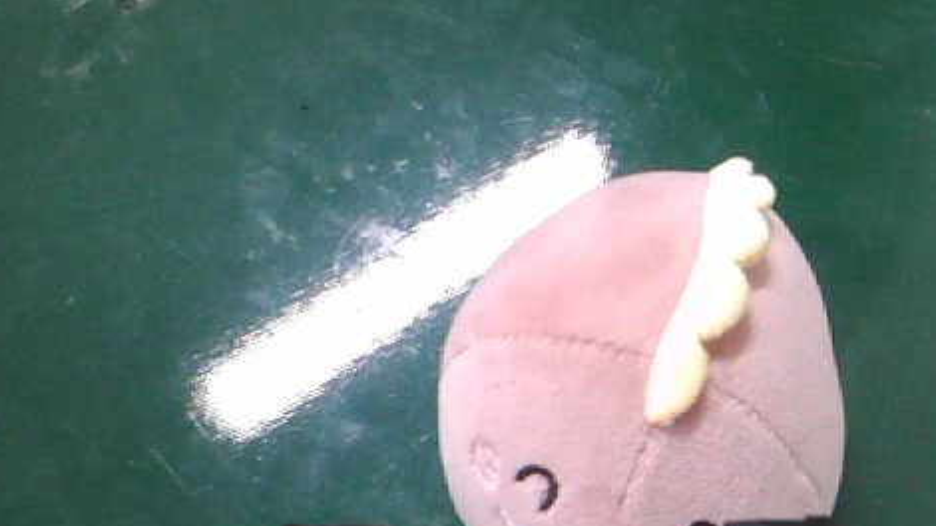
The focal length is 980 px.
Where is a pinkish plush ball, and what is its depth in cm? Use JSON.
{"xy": [640, 389], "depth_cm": 16.4}
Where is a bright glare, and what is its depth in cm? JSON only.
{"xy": [297, 351], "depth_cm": 25.2}
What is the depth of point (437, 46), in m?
0.29
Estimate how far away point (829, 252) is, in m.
0.26
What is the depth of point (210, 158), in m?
0.28
